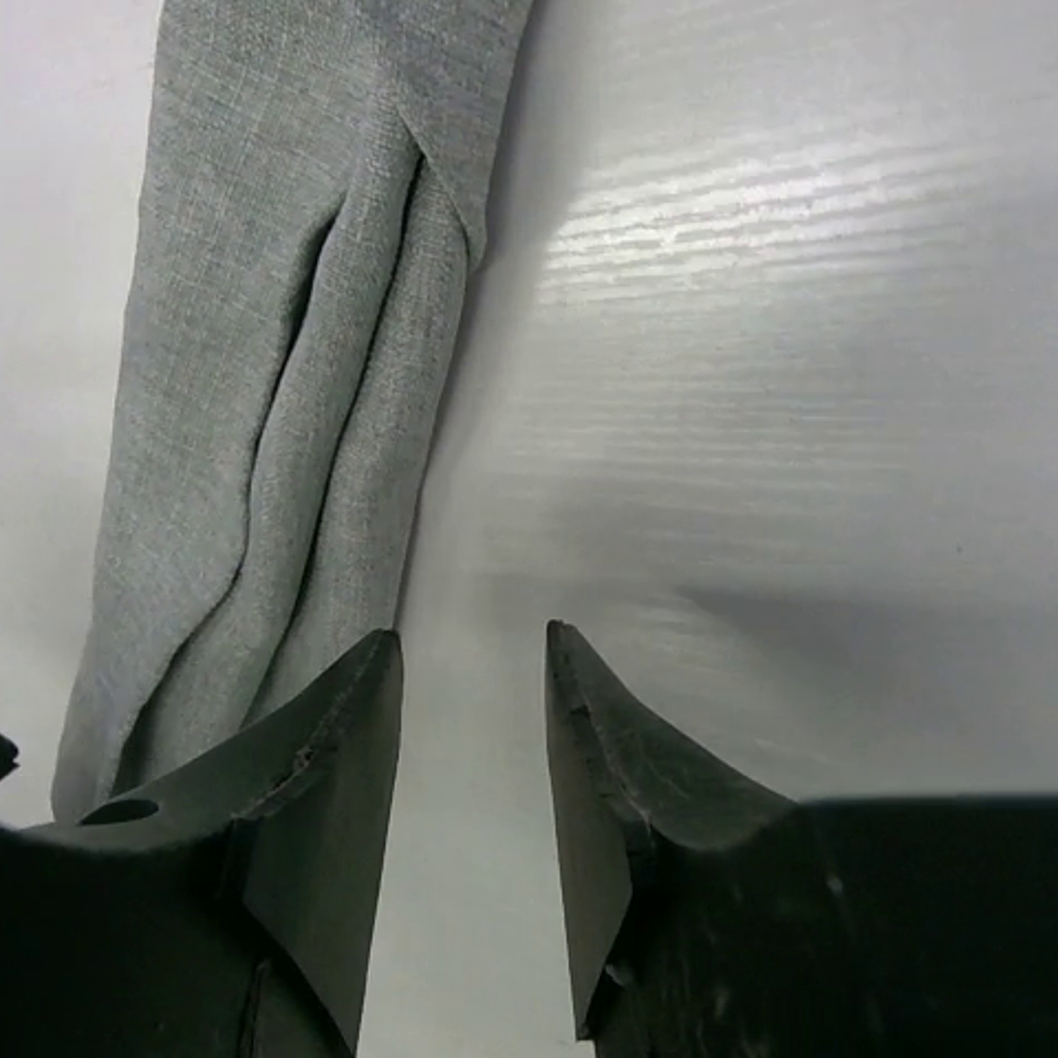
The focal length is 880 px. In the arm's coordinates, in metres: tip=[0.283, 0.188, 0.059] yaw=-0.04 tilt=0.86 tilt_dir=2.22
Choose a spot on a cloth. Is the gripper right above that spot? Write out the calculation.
Cloth: at (325, 131)
Going straight down, the gripper lands at: (572, 598)
Gap right in the picture ≈ -0.047 m
Gap up in the picture ≈ 0.090 m
Picture right, in the arm's axes = (cos(yaw), sin(yaw)) = (cos(-0.04), sin(-0.04)) = (0.999, -0.040)
Picture up, in the arm's axes = (-sin(yaw), cos(yaw)) = (0.040, 0.999)
Move = gap right × picture right + gap up × picture up = -0.047 × (0.999, -0.040) + 0.090 × (0.040, 0.999) = (-0.043, 0.092) m
Target = tip + move = (0.283, 0.188) + (-0.043, 0.092) = (0.240, 0.280) m
Distance to move = √((-0.043)² + 0.092²) = 0.102 m
Lined up (within 0.02 m)? 0.102 ≥ 0.02, so no
